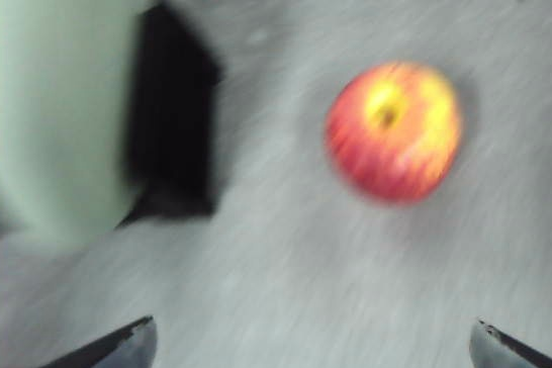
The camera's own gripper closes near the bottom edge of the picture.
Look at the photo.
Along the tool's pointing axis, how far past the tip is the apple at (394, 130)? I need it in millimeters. 135mm
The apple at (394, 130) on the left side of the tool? Nope
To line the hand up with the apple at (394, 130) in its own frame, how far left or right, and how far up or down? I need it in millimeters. Right by 36mm, up by 40mm
